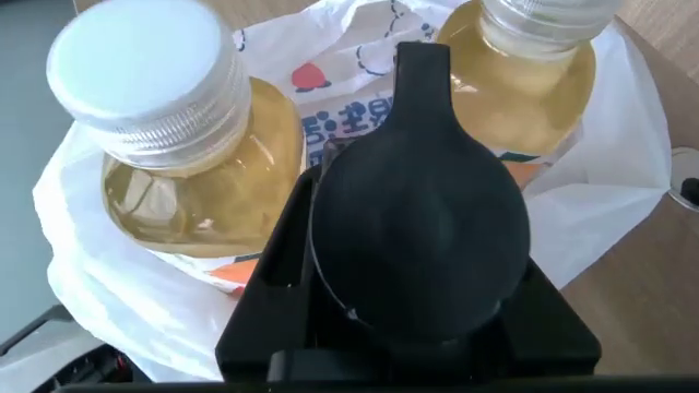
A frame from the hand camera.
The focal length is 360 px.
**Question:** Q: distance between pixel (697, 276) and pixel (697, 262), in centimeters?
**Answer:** Around 1.0 centimeters.

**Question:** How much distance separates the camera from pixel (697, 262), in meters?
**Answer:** Its depth is about 0.244 meters.

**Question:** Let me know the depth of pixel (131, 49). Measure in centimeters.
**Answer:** Estimated at 9.0 centimeters.

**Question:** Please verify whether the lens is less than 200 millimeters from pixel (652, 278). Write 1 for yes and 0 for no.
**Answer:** 0

